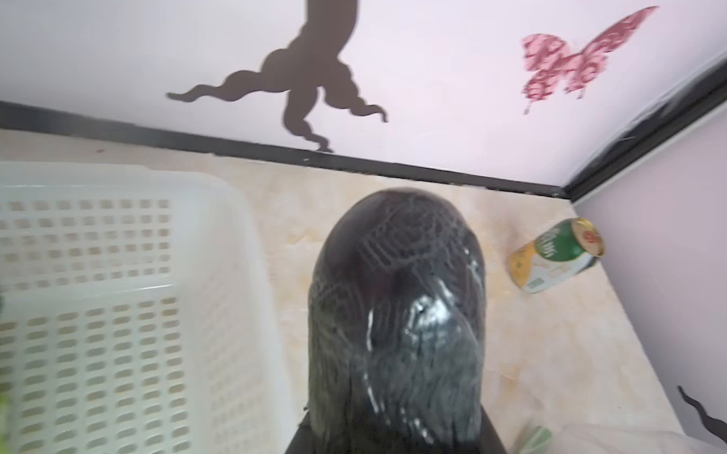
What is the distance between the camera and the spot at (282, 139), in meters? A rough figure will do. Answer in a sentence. The spot at (282, 139) has a depth from the camera of 0.46 meters.
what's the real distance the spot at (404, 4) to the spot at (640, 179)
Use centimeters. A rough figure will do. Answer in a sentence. The segment joining the spot at (404, 4) and the spot at (640, 179) has a length of 57 centimeters.
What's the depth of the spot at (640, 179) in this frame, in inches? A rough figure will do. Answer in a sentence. From the lens, the spot at (640, 179) is about 25 inches away.
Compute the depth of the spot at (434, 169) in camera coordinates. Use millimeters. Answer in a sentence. The distance between the lens and the spot at (434, 169) is 581 millimeters.
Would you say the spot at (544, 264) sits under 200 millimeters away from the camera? No
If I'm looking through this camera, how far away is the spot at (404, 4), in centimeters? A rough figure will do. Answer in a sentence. The camera is separated from the spot at (404, 4) by 36 centimeters.
